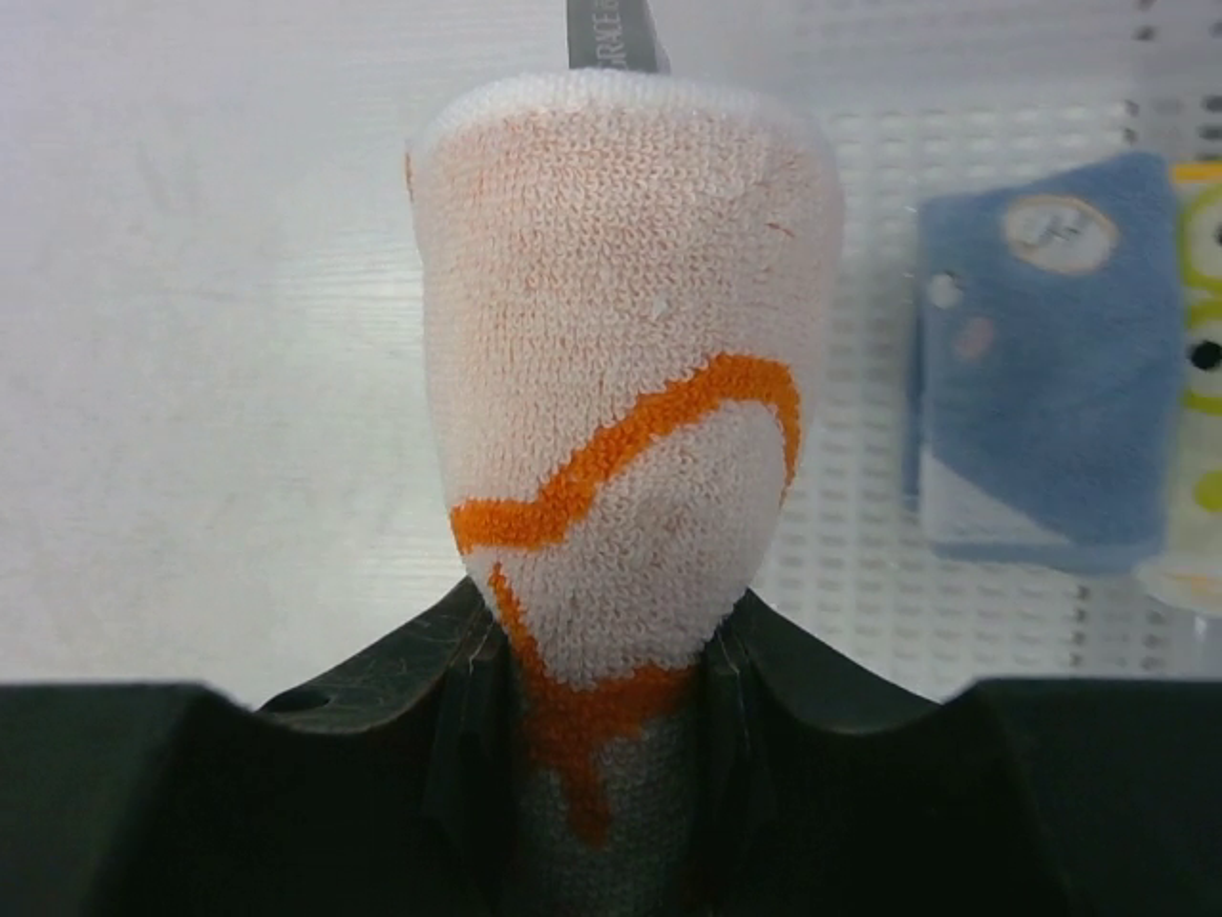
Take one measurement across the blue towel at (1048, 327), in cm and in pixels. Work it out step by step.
Real size ≈ 11.7 cm
Edge pixels: (1034, 561), (1058, 174)
Size in pixels = √((1058 - 1034)² + (561 - 174)²) = 388 px
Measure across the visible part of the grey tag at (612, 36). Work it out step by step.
Real size ≈ 1.4 cm
Edge pixels: (568, 36), (655, 36)
Size in pixels = 655 - 568 = 87 px
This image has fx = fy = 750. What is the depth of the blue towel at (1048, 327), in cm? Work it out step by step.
Depth = focal length × real size / size in pixels = 750 × 11.7 / 388 = 22.6 cm
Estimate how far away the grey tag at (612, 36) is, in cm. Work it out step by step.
Depth = focal length × real size / size in pixels = 750 × 1.4 / 87 = 12.1 cm
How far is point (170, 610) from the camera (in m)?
0.37
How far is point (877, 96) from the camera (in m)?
0.27
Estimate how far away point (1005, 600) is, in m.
0.30
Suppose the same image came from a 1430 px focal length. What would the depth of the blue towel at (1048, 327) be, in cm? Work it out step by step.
Depth = focal length × real size / size in pixels = 1430 × 11.7 / 388 = 43.1 cm
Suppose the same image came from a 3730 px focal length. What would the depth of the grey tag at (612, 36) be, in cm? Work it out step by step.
Depth = focal length × real size / size in pixels = 3730 × 1.4 / 87 = 60.0 cm
